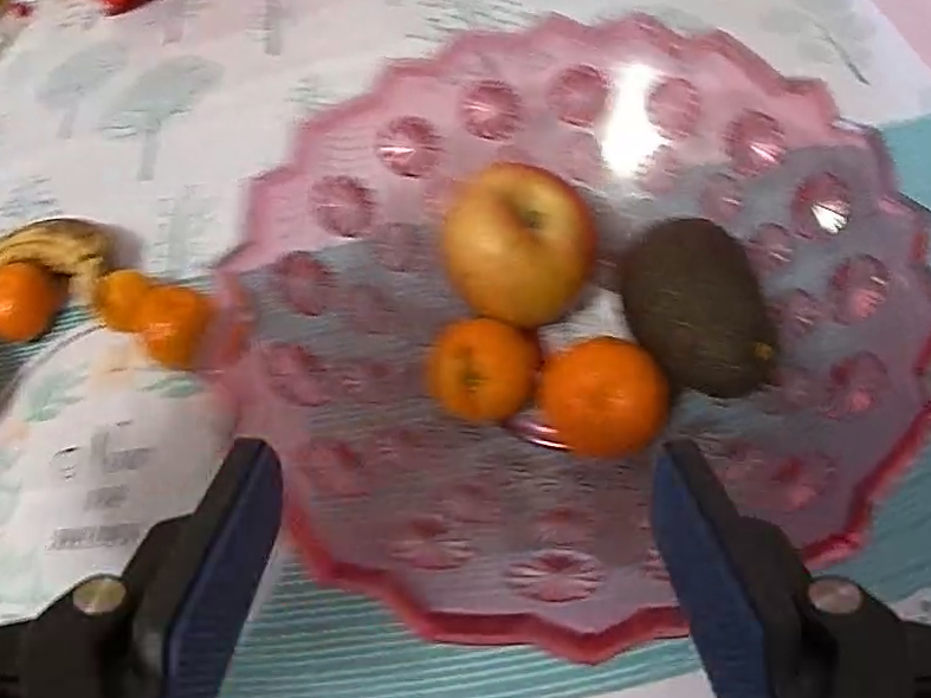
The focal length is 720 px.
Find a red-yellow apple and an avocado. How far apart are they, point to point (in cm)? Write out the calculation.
Red-yellow apple: pixel (518, 241), depth: about 27.1 cm
Avocado: pixel (699, 307), depth: about 24.3 cm
Gap in the image plane: about 6.6 cm
Depth gap = 27.1 - 24.3 = 2.8 cm
Straight-line distance = sqrt(gap in the image plane^2 + depth gap^2) = sqrt(6.6^2 + 2.8^2) = 7.2 cm
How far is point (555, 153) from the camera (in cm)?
33.8
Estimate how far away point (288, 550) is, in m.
0.269
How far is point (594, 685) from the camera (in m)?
0.221
